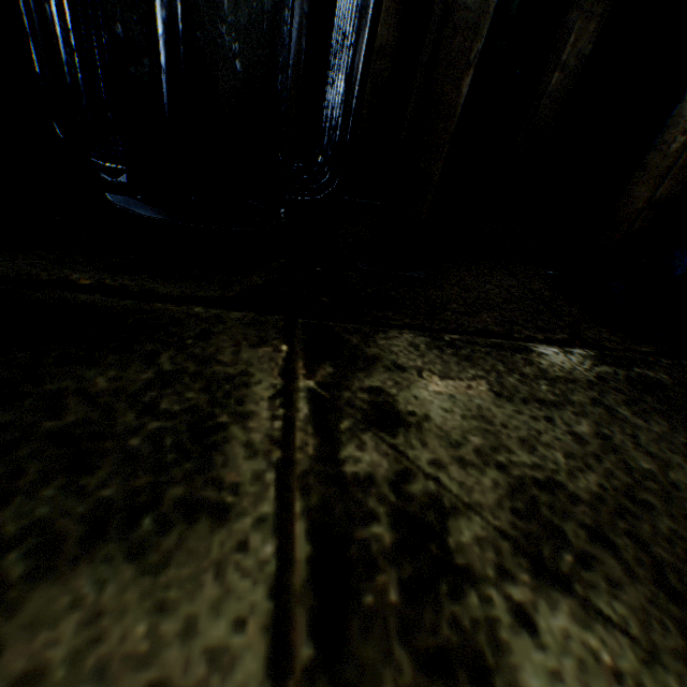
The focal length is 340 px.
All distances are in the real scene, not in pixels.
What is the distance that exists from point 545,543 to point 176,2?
2.74 m

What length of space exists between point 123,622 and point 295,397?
34.6 inches

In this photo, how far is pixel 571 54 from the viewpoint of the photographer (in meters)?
3.93

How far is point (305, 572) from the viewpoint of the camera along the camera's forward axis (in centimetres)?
99

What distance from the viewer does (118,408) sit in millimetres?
1299

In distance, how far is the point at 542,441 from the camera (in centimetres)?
162

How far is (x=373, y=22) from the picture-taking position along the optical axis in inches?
156

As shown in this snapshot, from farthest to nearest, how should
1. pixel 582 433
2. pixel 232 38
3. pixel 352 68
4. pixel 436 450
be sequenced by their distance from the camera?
pixel 352 68
pixel 232 38
pixel 582 433
pixel 436 450

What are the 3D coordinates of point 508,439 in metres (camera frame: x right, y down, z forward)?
(0.76, 0.44, 1.58)

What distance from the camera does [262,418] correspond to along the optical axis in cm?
140

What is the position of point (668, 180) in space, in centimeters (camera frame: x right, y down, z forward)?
(259, -130, 274)

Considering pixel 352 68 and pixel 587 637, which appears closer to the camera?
pixel 587 637

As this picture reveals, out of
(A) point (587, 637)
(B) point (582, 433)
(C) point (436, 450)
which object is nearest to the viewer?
(A) point (587, 637)

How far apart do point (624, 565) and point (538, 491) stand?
0.32 meters

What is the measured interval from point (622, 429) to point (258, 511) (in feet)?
6.18

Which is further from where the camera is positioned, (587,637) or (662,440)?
(662,440)

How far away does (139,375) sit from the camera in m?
1.45

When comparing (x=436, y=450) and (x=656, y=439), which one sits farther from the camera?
(x=656, y=439)

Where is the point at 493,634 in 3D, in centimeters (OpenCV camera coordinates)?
(42, 81, 96)

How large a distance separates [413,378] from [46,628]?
154 centimetres

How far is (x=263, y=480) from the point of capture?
46.7 inches

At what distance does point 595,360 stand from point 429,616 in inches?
85.0

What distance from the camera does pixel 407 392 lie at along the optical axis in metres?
1.71
